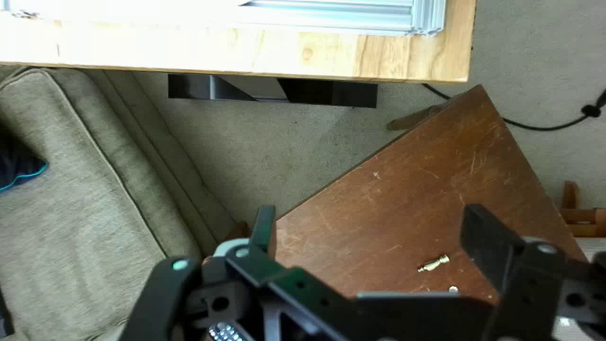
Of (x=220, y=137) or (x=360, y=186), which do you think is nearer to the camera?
(x=360, y=186)

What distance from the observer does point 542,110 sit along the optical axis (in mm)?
1101

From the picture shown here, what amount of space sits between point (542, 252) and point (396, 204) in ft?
1.635

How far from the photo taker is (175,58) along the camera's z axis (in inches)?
16.57

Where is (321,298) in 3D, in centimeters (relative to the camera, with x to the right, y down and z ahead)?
(0.4, 3.1, 8.6)

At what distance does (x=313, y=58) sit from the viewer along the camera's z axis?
0.421 m

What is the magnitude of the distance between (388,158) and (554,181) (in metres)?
0.861

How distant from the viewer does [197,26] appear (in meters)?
0.414

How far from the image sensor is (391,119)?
1109mm

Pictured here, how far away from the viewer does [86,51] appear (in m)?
0.414

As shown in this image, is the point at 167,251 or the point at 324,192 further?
the point at 167,251

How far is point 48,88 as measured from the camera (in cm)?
70.9

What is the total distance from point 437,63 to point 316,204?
0.980 ft

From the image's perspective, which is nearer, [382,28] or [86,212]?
[382,28]

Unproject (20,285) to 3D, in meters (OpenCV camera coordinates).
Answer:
(-0.619, 0.244, 0.754)

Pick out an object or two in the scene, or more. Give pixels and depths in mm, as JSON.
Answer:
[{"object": "small brass fitting", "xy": [433, 263], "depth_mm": 612}]

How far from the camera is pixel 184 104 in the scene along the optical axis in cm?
111.5

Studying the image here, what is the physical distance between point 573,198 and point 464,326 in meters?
1.278
